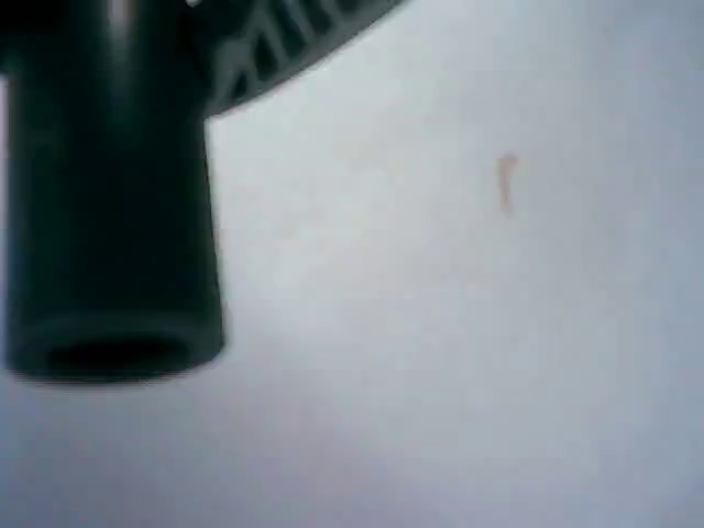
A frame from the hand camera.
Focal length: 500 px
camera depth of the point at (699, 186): 15cm.
